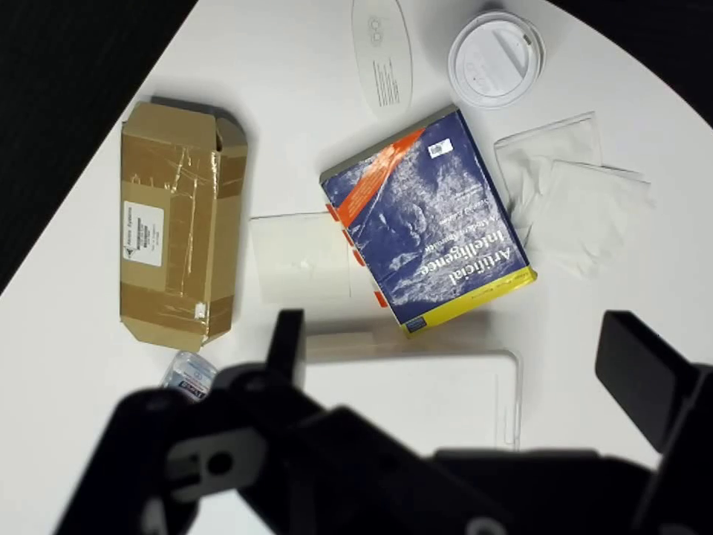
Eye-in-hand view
The camera sees the spot at pixel <48, 50> at a depth of 1331 millimetres.
The spot at pixel <42, 347> lies at roughly 770 millimetres from the camera.
The z-distance from the camera to the spot at pixel <247, 30> is 622 millimetres.
Looking through the camera, the spot at pixel <265, 282> is about 749 millimetres away.
The segment joining the spot at pixel <247, 30> and the spot at pixel <569, 95> has a length of 387 millimetres.
In this image, the depth of the spot at pixel <174, 177> is roughly 627 millimetres.
The spot at pixel <376, 142> appears at a camera distance of 675 millimetres.
The spot at pixel <569, 95> lies at roughly 659 millimetres from the camera.
